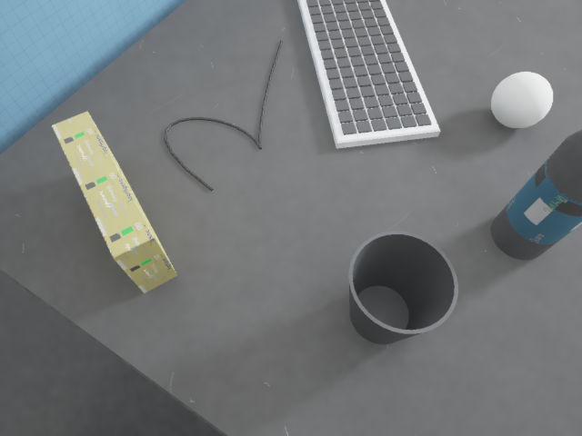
Measure the spot at pixel (416, 251) to the box seen at (114, 203), straight line. In cm, please. A rough figure will do.
Answer:
27 cm.
Measure the spot at pixel (378, 423) to the cup seen at (399, 287), straight line. In cm, please. A rough figure will do.
Answer:
13 cm.
Measure the spot at pixel (449, 170) to the ball seen at (522, 100), straight line. In cm, please. A rough figure will do.
Answer:
11 cm.
Measure the spot at pixel (375, 230) to the spot at pixel (86, 404), straight line. In cm, please. A rough figure will do.
Answer:
101 cm.
Measure the spot at pixel (436, 41) to the spot at pixel (368, 54), straight line. In cm, please. A rough figure will do.
Answer:
12 cm.
How far back is the ball seen at (522, 100) relative to the cup seen at (399, 287), as seen by the camera in cm? A rough figure will do.
Answer:
7 cm.
Estimate depth: the box seen at (114, 203). In cm, please. A rough figure will do.
Answer:
38 cm.
